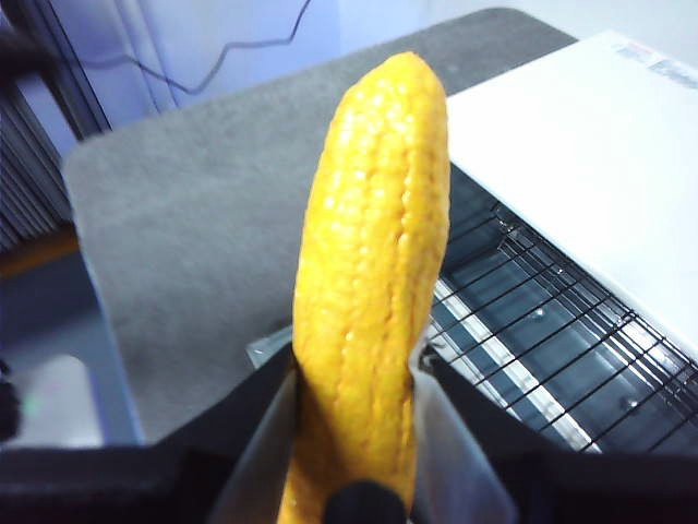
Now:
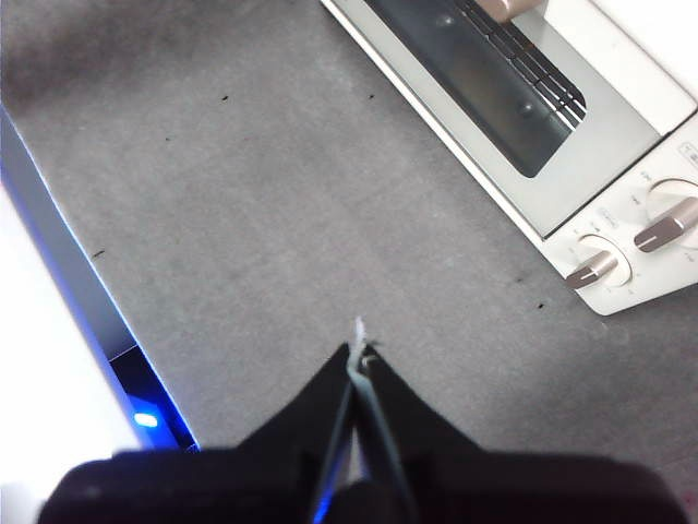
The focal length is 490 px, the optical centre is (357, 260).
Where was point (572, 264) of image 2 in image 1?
out of view
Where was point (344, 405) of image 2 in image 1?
on the gripper
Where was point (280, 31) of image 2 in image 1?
hidden
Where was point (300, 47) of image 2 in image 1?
hidden
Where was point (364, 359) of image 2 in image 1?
on the gripper
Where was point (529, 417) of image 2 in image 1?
out of view
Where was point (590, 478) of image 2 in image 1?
on the gripper
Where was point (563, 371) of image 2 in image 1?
out of view
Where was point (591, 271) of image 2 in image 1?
out of view
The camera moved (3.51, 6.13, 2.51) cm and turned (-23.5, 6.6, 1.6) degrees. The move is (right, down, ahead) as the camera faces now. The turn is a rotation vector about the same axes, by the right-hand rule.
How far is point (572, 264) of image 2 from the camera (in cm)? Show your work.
Match in image 1: out of view, so can't triangulate
Depth by eye ≈ 32.3 cm
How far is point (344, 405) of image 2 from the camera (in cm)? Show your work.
Match in image 1: it moves with the camera, so can't triangulate
Depth by eye ≈ 9.9 cm
